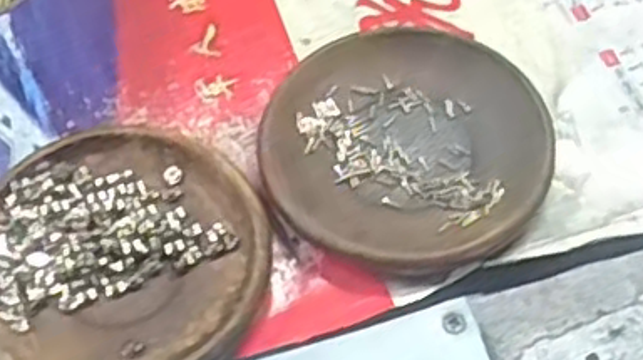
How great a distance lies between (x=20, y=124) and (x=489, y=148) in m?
0.198

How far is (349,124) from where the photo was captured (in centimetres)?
39.1

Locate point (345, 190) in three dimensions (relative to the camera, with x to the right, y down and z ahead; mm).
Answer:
(10, 4, 375)

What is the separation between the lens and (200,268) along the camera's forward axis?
1.165 ft

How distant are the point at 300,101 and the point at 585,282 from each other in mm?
134

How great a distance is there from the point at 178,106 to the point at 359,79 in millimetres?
79

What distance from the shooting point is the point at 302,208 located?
1.190ft

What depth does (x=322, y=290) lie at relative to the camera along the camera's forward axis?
35.4 cm

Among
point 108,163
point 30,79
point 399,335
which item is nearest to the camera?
point 399,335

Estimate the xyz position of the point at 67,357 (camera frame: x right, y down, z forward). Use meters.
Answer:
(-0.089, 0.063, 0.334)

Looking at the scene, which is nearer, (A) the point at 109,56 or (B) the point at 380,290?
(B) the point at 380,290

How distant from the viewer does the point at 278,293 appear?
0.353 meters

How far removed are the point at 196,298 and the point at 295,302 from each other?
0.119 feet

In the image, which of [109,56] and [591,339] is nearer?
[591,339]

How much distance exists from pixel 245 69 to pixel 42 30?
3.84 inches

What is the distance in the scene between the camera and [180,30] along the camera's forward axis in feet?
1.412

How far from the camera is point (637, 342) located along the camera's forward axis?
13.47 inches

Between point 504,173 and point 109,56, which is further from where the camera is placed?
point 109,56

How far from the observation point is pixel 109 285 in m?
0.353

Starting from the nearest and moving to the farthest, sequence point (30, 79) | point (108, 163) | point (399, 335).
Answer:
point (399, 335) → point (108, 163) → point (30, 79)

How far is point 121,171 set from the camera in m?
0.376

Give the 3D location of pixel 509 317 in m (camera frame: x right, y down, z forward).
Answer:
(0.070, 0.051, 0.350)

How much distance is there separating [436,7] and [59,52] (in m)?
0.172
